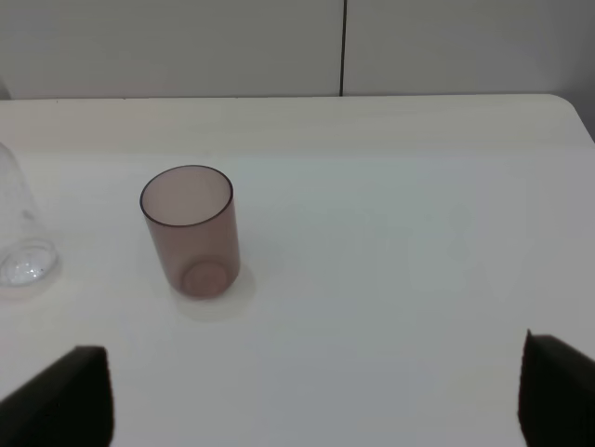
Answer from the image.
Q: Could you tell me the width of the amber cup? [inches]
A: 2.4
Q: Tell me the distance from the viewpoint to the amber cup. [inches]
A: 17.7
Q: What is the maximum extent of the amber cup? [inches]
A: 4.1
